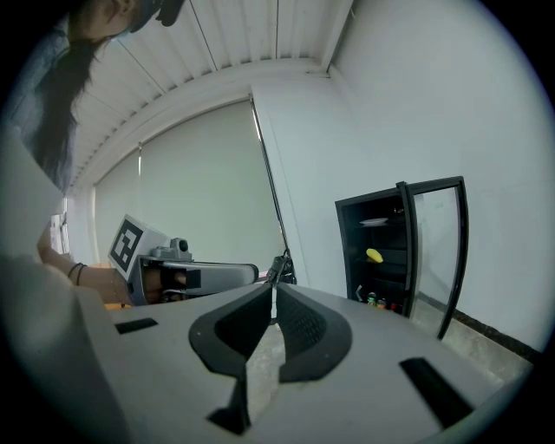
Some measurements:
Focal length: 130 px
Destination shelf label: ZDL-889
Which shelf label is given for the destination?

ZDL-889

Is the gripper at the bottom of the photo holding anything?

No, it looks empty.

Report the depth value at the point at <303, 264>. Use metres. Tell me briefly.

The depth is 1.127m.

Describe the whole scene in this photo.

A wide fisheye view shows a gripper with dark jaws in a room with white walls and a pale corrugated ceiling. A dark cabinet with an open glass door stands to the right, with a few items on its shelves. On the left, a person is partly visible beside another handheld device with a black and white square marker.

